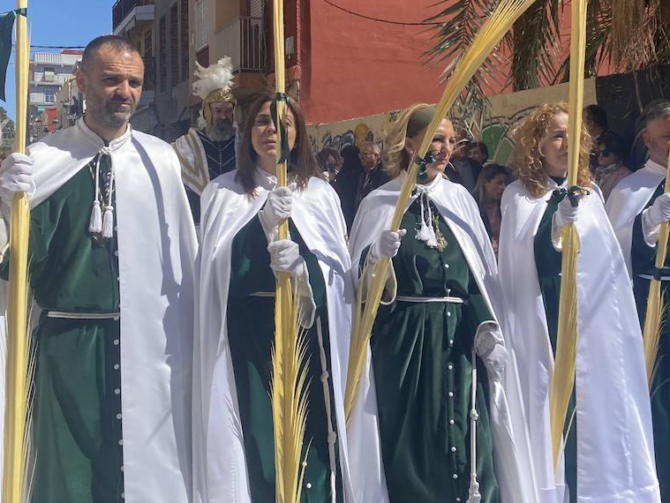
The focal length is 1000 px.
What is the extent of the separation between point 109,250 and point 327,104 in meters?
13.3

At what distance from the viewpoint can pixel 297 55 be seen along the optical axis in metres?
16.6

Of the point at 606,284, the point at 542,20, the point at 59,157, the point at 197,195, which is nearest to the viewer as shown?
the point at 59,157

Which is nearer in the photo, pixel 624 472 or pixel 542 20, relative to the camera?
pixel 624 472

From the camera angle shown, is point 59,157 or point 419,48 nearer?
point 59,157

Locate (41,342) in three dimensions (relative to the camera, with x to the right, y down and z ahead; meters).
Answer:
(-0.94, 0.29, 3.39)

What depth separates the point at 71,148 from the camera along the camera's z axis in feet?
11.4

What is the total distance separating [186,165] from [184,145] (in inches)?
8.2

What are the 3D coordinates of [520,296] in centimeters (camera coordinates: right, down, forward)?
(76, 19, 407)

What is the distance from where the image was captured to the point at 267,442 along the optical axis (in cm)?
352

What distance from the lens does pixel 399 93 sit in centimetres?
1694

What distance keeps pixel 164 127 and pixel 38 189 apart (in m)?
25.6

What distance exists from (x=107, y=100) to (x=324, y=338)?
3.63ft

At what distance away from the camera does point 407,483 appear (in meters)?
3.81

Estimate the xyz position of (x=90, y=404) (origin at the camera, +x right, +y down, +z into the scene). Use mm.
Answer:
(-786, 494, 3377)

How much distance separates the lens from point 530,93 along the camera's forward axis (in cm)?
938

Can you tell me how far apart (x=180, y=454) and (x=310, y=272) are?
0.76m

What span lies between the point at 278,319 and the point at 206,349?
274mm

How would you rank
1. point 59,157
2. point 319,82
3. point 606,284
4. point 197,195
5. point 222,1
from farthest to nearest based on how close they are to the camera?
point 222,1, point 319,82, point 197,195, point 606,284, point 59,157

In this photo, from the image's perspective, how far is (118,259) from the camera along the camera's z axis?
134 inches

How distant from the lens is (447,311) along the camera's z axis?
3788 mm

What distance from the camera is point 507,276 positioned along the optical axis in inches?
162

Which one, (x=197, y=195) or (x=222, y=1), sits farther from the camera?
(x=222, y=1)
